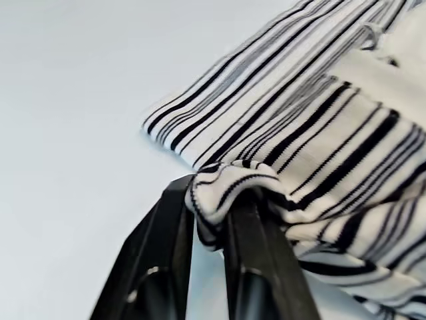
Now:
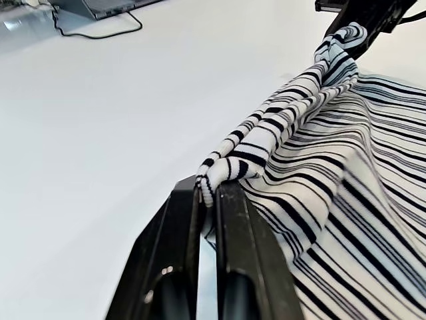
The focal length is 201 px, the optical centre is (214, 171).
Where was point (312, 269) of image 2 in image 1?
out of view
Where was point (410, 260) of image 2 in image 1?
out of view
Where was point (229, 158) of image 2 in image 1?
moved
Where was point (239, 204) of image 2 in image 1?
on the gripper
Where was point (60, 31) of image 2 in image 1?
out of view
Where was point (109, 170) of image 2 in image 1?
[161, 153]
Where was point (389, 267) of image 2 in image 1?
out of view
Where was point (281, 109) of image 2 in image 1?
moved
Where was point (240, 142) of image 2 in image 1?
moved
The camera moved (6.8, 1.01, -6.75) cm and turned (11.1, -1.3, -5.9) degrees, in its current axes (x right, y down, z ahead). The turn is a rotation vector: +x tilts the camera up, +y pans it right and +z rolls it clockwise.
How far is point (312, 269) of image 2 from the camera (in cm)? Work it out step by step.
Match in image 1: out of view, so can't triangulate
Estimated depth ≈ 11.2 cm
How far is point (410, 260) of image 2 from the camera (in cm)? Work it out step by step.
Match in image 1: out of view, so can't triangulate
Estimated depth ≈ 11.9 cm
